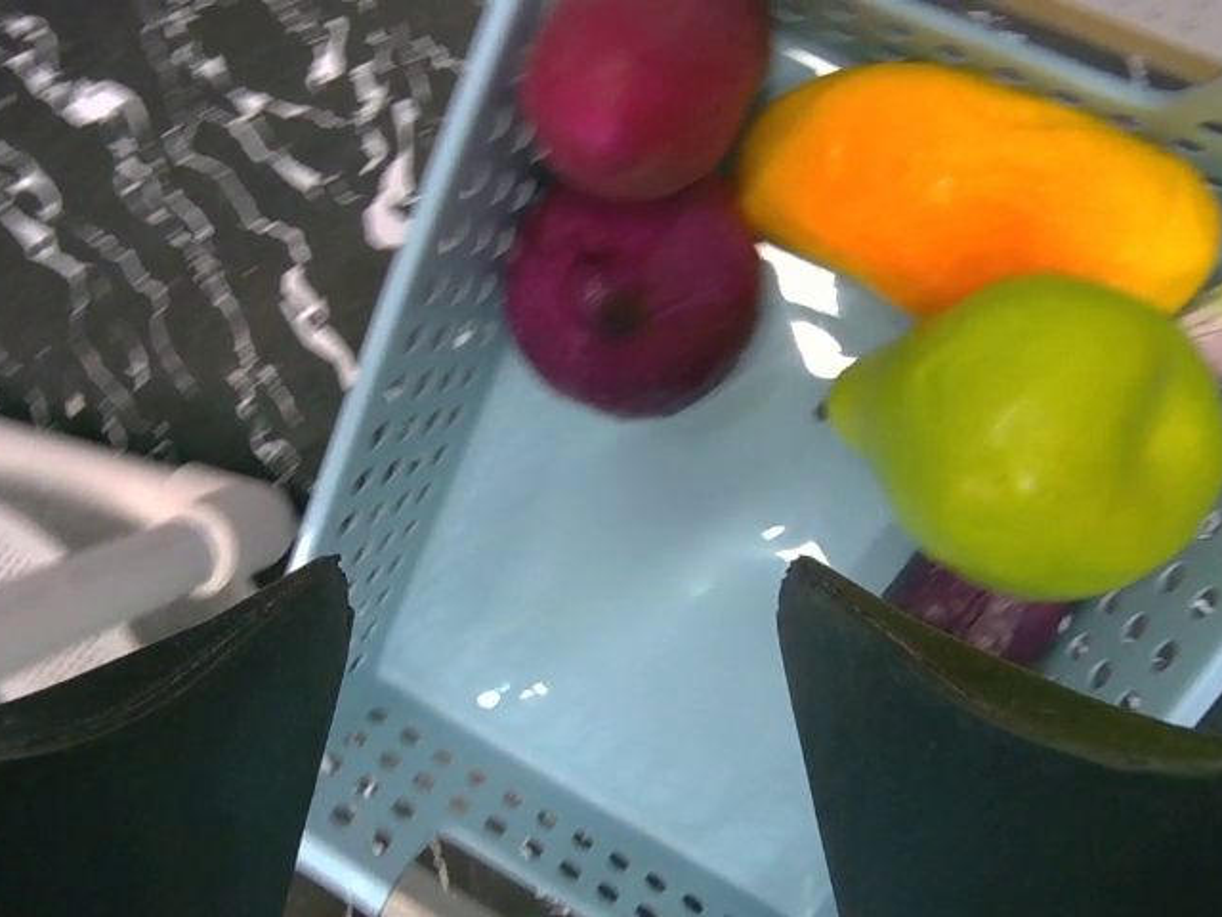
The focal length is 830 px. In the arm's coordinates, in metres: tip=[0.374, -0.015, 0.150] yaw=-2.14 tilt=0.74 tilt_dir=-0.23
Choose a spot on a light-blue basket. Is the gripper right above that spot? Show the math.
Light-blue basket: at (568, 543)
Going straight down, the gripper lands at: (682, 449)
Offset right in the picture ≈ -0.041 m
Offset up in the picture ≈ -0.037 m
Picture right, in the arm's axes = (cos(yaw), sin(yaw)) = (cos(-2.14), sin(-2.14)) = (-0.539, -0.842)
Picture up, in the arm's axes = (-sin(yaw), cos(yaw)) = (0.842, -0.539)
Move = offset right × picture right + offset up × picture up = -0.041 × (-0.539, -0.842) + (-0.037) × (0.842, -0.539) = (-0.009, 0.054) m
Goal = tip + move = (0.374, -0.015) + (-0.009, 0.054) = (0.365, 0.039) m
Distance to move = √((-0.009)² + 0.054²) = 0.055 m
Lined up (within 0.02 m)? 0.055 ≥ 0.02, so no
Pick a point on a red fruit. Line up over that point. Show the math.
Red fruit: at (646, 67)
Going straight down, the gripper lands at: (682, 449)
Offset right in the picture ≈ 0.005 m (measured in the arm's xy plane; from this camera angle, the point appears left of the landing spot)
Offset up in the picture ≈ 0.097 m
Picture right, in the arm's axes = (cos(yaw), sin(yaw)) = (cos(-2.14), sin(-2.14)) = (-0.539, -0.842)
Picture up, in the arm's axes = (-sin(yaw), cos(yaw)) = (0.842, -0.539)
Move = offset right × picture right + offset up × picture up = 0.005 × (-0.539, -0.842) + 0.097 × (0.842, -0.539) = (0.079, -0.056) m
Goal = tip + move = (0.374, -0.015) + (0.079, -0.056) = (0.453, -0.071) m
Distance to move = √(0.079² + (-0.056)²) = 0.097 m
Lined up to begin with (within 0.02 m)? 0.097 ≥ 0.02, so no
